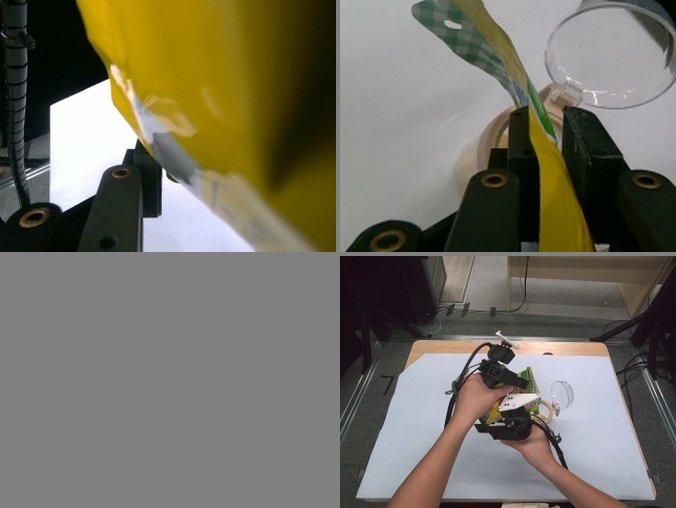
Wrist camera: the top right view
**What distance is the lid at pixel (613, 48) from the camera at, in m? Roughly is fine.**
About 0.19 m.

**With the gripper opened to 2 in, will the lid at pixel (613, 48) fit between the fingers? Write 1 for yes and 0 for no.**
0

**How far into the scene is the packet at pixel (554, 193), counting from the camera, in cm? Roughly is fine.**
About 8 cm.

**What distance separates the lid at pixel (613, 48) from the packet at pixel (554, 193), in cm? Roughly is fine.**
About 14 cm.

